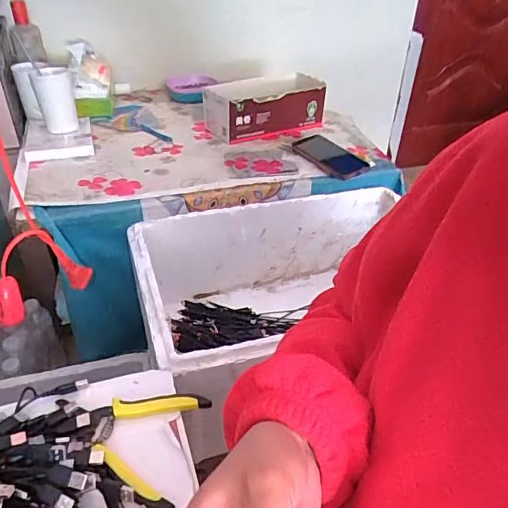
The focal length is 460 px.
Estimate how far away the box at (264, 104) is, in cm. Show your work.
Edge pixels: (204, 117), (325, 96)
Actual span parallel to the image plane ~ 28.1 cm
Apparent span = sqrt((325 - 204)**2 + (117 - 96)**2) = 123 px
Distance = focal length * actual span / apparent span = 460 * 28.1 / 123 = 105.1 cm
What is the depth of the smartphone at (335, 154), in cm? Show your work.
Edge pixels: (298, 139), (359, 175)
Actual span parallel to the image plane ~ 14.6 cm
Apparent span = sqrt((359 - 298)**2 + (175 - 139)**2) = 71 px
Distance = focal length * actual span / apparent span = 460 * 14.6 / 71 = 94.6 cm
